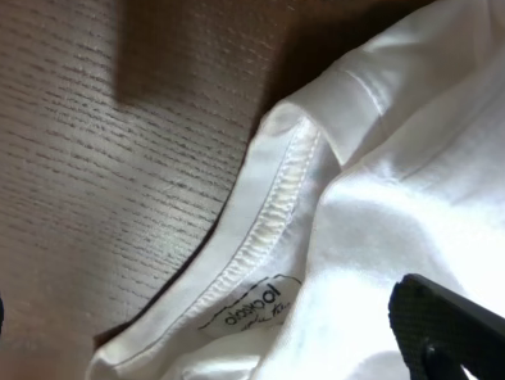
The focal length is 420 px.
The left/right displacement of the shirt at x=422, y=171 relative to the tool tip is 0.061m right.
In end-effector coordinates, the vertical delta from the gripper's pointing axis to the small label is 0.062m down.
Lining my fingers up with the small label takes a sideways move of 0.027m right.
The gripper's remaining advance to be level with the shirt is 0.026m.
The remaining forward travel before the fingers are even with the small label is 0.055m.
